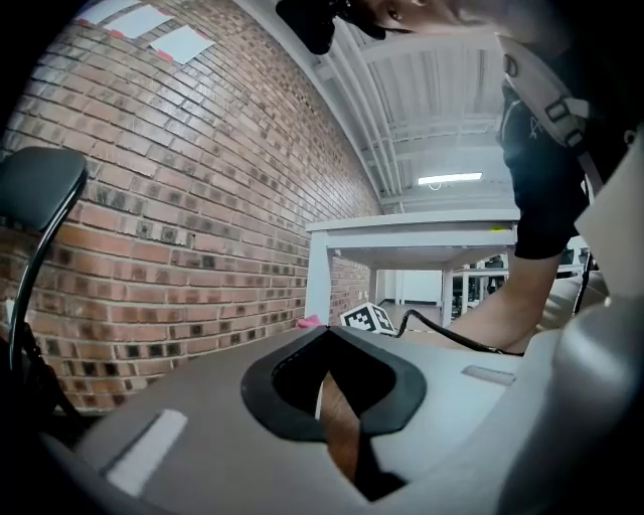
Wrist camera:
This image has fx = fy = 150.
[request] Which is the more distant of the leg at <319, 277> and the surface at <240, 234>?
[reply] Ranking the leg at <319, 277> and the surface at <240, 234> by depth, the farther comes out as the surface at <240, 234>.
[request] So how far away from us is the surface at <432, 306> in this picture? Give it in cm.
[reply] Along the camera's viewing axis, the surface at <432, 306> is 295.1 cm out.
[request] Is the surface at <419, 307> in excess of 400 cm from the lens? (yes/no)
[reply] no
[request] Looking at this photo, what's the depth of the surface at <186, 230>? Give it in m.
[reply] Measured from the camera, the surface at <186, 230> is 0.397 m away.
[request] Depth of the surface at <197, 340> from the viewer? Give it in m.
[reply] The camera sees the surface at <197, 340> at a depth of 0.395 m.
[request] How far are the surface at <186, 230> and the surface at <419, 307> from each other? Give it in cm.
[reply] distance from the surface at <186, 230> to the surface at <419, 307> is roughly 376.6 cm
